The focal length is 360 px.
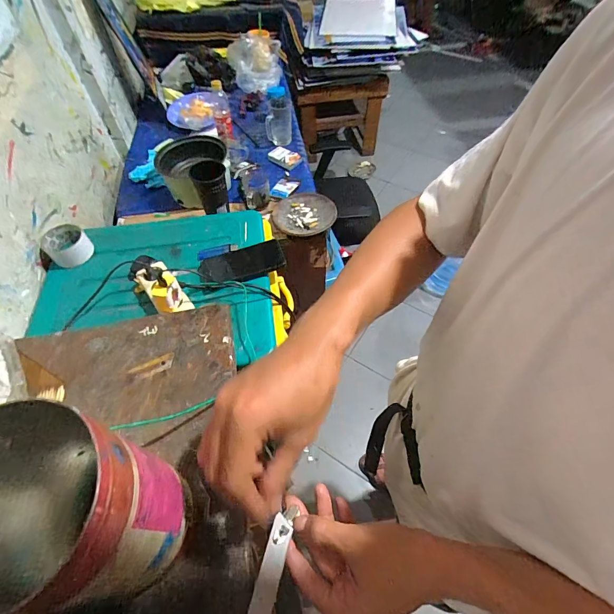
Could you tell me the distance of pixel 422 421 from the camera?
0.37m

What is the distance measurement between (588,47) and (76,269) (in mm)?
844

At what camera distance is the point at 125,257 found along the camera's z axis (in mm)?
771

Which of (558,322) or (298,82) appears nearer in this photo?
(558,322)

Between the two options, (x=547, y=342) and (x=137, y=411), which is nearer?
(x=547, y=342)

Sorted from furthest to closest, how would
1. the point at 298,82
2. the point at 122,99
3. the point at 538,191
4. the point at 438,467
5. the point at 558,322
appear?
the point at 298,82 > the point at 122,99 > the point at 438,467 > the point at 538,191 > the point at 558,322

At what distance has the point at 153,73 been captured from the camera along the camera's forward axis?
1.31 metres

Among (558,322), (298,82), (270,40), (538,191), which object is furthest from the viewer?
(298,82)

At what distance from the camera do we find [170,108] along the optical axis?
4.132 ft

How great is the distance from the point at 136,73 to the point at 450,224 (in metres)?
1.32

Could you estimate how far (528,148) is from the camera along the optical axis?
0.25 m

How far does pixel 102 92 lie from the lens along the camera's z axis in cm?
105.1

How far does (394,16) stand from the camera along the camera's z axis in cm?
188.0

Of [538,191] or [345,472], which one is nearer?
[538,191]

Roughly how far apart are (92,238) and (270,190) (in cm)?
49.8

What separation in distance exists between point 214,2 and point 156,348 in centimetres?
172.1

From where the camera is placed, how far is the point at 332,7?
5.950 feet

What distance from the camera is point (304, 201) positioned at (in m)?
1.00

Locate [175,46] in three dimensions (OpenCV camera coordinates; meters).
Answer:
(-0.500, -0.992, 1.352)

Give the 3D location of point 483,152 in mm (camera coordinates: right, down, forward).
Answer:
(160, -140, 323)

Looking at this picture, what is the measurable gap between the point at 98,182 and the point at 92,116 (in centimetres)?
19.4

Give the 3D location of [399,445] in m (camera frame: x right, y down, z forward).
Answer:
(0.118, 0.177, 0.454)
